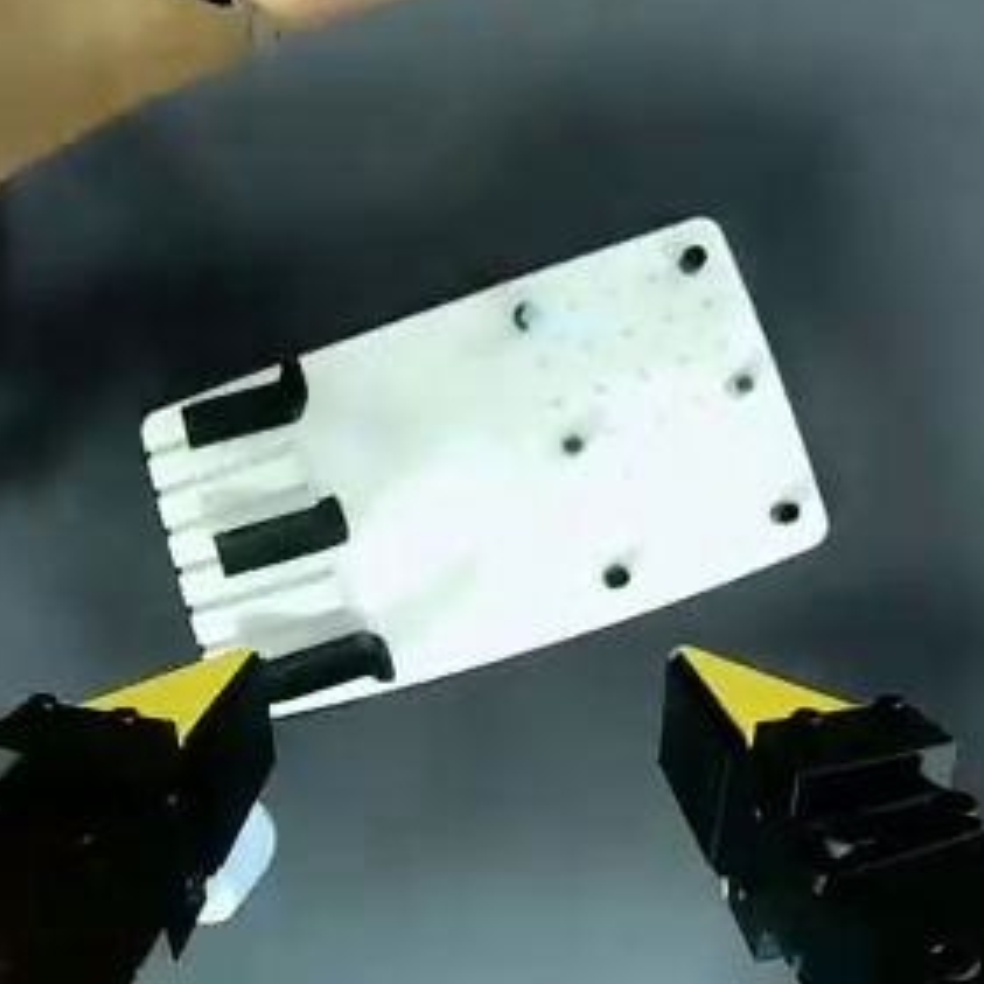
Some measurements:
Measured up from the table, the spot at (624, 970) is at 0.0 cm.
